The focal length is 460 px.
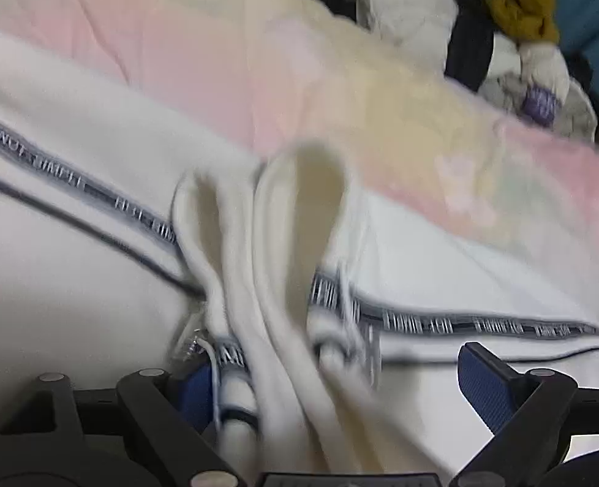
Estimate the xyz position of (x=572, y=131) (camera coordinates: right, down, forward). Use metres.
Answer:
(0.731, -0.307, 1.072)

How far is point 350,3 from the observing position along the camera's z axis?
3.431 ft

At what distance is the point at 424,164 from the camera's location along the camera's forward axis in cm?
38.1

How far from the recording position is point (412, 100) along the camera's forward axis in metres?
0.415

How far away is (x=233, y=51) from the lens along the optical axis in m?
0.313

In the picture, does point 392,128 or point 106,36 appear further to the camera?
point 392,128

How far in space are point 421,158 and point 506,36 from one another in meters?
0.879

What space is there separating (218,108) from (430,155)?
0.660 feet

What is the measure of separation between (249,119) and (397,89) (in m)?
0.179

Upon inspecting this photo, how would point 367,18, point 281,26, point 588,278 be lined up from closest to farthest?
point 281,26, point 588,278, point 367,18

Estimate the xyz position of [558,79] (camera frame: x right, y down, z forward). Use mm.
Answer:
(646, -420, 990)

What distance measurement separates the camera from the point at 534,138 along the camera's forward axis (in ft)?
1.728

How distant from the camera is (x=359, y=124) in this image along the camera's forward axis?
1.168 feet

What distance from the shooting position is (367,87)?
15.02 inches

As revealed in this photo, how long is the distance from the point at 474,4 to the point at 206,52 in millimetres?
1007

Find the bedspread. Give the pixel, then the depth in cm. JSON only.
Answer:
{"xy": [223, 16], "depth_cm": 32.6}

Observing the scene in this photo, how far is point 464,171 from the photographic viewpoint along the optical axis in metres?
0.410

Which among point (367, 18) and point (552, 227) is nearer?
point (552, 227)
